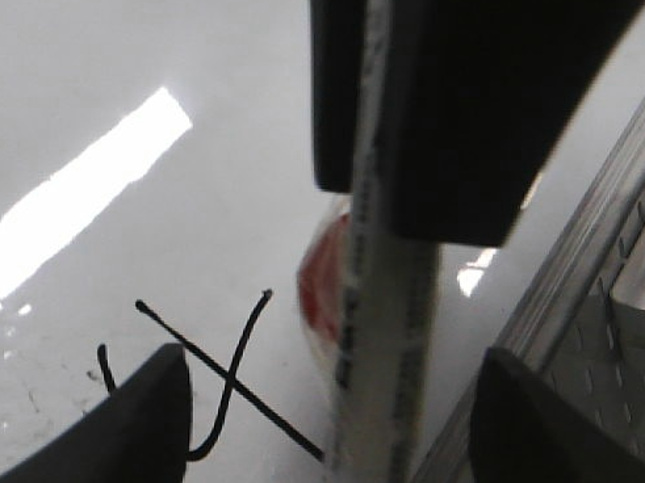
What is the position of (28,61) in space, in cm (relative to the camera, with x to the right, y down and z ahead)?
(-11.3, -7.0, 25.0)

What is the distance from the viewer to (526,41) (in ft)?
0.26

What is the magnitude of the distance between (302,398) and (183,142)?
0.11 metres

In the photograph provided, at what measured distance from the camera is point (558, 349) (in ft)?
0.82

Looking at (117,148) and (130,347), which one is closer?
(130,347)

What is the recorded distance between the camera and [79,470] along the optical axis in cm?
7.6

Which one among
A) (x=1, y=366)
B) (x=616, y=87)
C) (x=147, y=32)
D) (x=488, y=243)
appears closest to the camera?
(x=488, y=243)

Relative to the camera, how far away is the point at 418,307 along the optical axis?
0.331 feet

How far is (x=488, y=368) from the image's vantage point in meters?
0.11

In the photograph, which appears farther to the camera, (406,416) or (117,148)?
(117,148)

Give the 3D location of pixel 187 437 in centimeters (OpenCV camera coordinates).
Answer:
(-2.3, 3.3, 11.1)

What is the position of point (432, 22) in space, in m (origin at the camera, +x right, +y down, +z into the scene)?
(0.013, -0.026, 0.075)

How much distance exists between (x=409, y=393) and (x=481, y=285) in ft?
0.51

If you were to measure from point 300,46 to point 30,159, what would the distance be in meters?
0.12

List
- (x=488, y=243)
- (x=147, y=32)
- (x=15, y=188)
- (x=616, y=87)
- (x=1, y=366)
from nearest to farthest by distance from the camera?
(x=488, y=243)
(x=1, y=366)
(x=15, y=188)
(x=147, y=32)
(x=616, y=87)

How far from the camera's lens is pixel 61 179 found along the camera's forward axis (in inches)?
9.17

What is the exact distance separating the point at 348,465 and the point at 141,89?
0.625ft

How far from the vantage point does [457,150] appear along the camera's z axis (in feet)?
0.28

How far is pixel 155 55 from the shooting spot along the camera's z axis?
10.44 inches

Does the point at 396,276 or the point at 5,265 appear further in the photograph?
the point at 5,265

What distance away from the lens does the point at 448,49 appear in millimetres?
78
